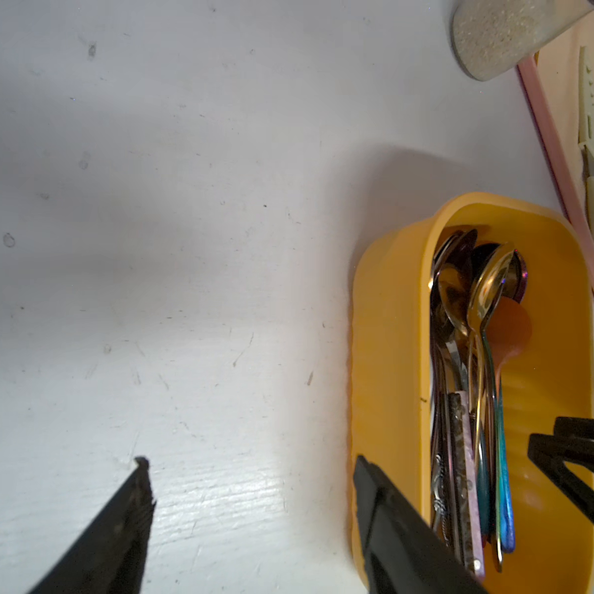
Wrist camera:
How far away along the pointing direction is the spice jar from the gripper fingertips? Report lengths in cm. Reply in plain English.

Roughly 23.4 cm.

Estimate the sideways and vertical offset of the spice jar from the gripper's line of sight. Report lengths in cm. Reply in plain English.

17.9 cm right and 13.8 cm up to line up with the spice jar.

